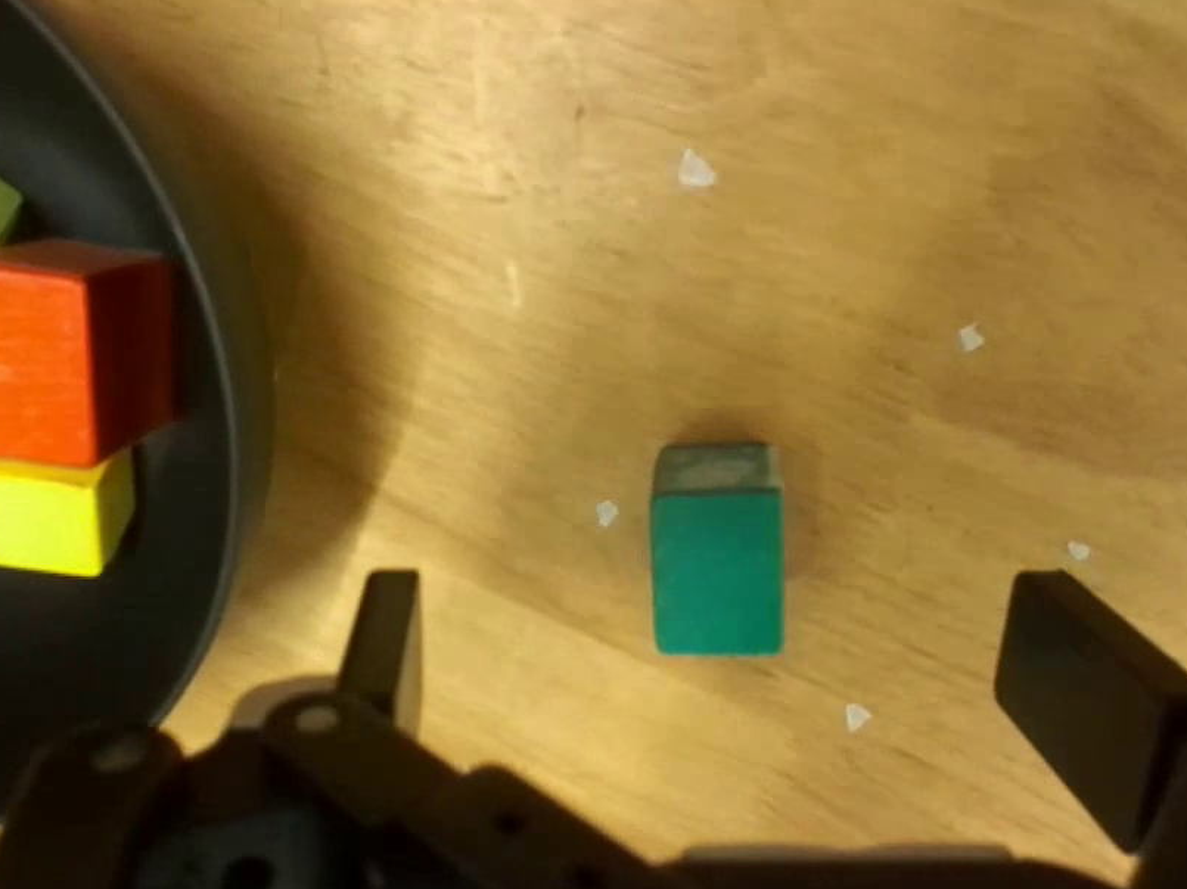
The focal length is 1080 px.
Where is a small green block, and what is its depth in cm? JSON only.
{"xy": [717, 565], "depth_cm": 20.0}
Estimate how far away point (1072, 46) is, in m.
0.193
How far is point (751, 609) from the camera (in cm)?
20.2
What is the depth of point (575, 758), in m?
0.258
